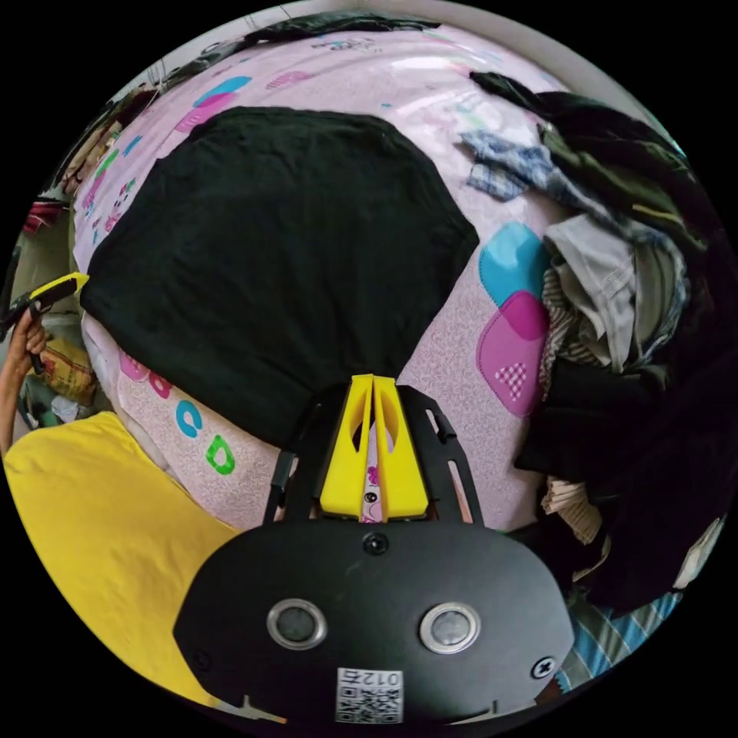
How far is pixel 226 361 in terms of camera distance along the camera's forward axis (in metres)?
0.215

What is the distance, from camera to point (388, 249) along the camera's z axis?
0.207m

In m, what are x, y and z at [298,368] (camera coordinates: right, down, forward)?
(-0.079, -0.009, 0.225)

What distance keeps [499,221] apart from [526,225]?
0.055m

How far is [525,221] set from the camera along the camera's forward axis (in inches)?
8.50

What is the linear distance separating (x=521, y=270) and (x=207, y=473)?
521 mm

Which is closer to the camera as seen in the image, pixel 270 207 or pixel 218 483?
pixel 270 207

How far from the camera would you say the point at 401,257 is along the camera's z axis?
0.690 ft

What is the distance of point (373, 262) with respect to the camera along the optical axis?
0.687 ft

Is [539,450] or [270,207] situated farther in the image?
[539,450]

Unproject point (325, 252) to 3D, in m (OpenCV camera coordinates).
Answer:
(-0.049, -0.132, 0.204)

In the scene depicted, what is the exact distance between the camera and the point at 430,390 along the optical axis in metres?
0.249

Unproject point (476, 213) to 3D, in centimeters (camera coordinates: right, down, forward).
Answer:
(13.7, -21.3, 21.2)

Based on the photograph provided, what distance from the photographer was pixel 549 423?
0.745 feet

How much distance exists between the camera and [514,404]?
0.261 m

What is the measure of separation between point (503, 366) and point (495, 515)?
0.268 meters

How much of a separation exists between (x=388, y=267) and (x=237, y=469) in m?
0.311

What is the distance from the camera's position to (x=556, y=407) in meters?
0.218

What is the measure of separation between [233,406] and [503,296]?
355 mm

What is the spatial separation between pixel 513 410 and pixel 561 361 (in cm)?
9.8
